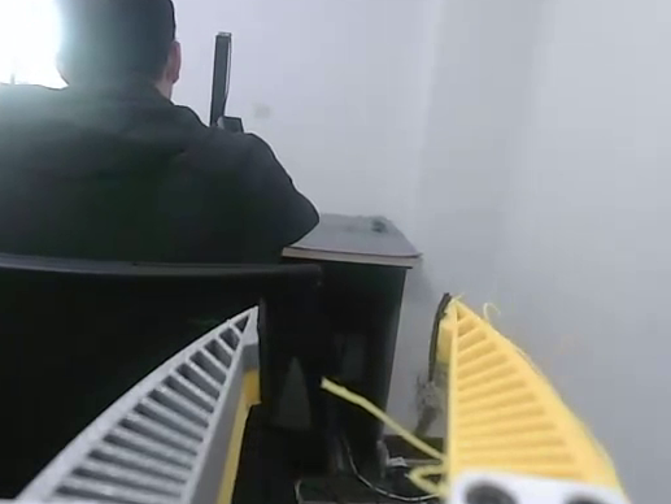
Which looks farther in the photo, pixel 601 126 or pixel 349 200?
pixel 349 200

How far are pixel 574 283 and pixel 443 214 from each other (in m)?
0.524

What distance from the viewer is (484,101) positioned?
1.684m

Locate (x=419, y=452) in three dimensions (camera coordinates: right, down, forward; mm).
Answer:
(263, 625, 1880)

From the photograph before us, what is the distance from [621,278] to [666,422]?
0.282 metres

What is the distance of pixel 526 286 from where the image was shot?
1.575m

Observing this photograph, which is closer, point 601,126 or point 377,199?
point 601,126

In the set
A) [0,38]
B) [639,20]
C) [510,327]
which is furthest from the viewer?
[0,38]

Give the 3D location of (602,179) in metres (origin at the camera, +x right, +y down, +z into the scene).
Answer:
(0.571, -0.154, 1.260)

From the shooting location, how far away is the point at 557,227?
1429 millimetres

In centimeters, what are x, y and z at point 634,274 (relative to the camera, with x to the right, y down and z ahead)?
(57.6, 4.3, 114.8)

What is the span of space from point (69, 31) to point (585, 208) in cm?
108.2

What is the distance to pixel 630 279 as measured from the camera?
1157 mm

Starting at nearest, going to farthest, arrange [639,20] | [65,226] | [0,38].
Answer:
[65,226] < [639,20] < [0,38]

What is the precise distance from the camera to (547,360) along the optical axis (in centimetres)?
145.4

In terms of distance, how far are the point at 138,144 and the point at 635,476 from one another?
1048mm

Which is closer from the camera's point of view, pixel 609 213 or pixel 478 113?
pixel 609 213

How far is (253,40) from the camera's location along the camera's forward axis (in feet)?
5.540

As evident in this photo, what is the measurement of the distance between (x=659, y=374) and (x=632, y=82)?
0.569 m

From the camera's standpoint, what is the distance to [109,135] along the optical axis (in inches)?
28.27

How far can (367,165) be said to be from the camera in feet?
5.973

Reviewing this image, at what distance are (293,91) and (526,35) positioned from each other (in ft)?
2.215

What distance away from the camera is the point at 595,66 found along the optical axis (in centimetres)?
130.6
